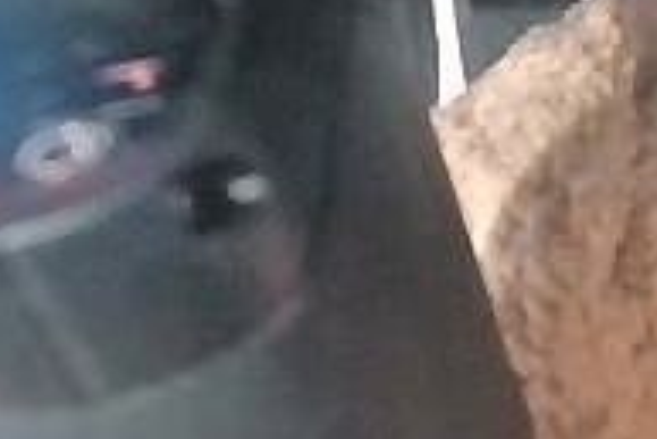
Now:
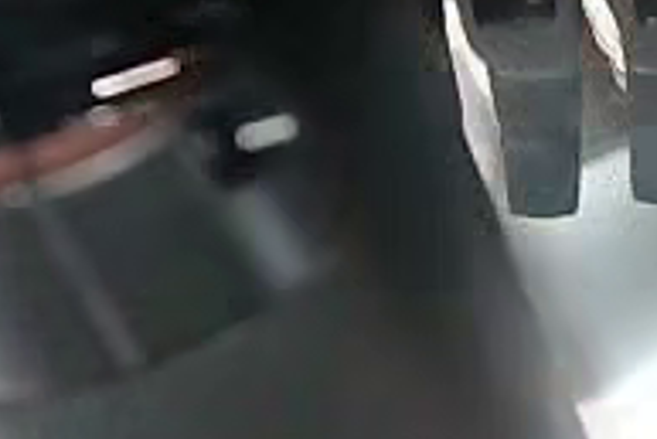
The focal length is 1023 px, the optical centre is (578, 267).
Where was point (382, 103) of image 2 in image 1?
on the gripper
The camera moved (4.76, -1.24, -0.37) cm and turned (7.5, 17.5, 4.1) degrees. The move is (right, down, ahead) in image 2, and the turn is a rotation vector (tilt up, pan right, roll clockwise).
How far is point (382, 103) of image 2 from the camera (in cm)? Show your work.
Match in image 1: it moves with the camera, so can't triangulate
Estimated depth ≈ 6.8 cm
